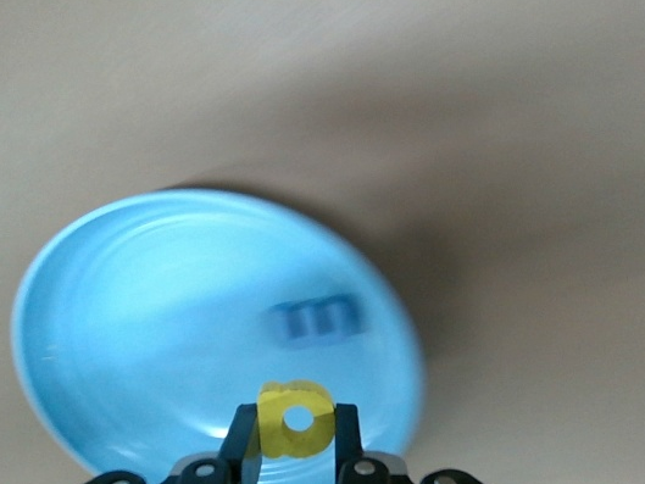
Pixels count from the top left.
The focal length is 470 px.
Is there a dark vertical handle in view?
No.
Is the blue plate at pixel (116,322) at less than 13 cm from the camera? (Use "n/a" if it's out of view.)
No.
What's the depth of the spot at (620,61) in this frame? No need to be exact. Tell me briefly.
Depth: 18 cm.
